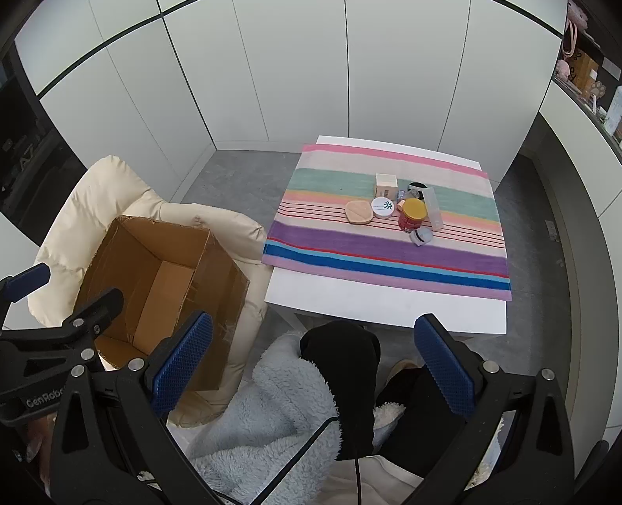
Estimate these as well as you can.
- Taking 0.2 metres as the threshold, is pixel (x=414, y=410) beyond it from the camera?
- yes
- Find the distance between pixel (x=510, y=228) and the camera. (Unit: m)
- 0.970 metres
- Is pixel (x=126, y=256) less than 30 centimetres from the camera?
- no
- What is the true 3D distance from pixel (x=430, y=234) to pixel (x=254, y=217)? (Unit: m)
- 0.854 metres
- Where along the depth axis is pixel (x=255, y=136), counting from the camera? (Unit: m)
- 1.282 metres
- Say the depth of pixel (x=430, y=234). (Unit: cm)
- 50.1 centimetres
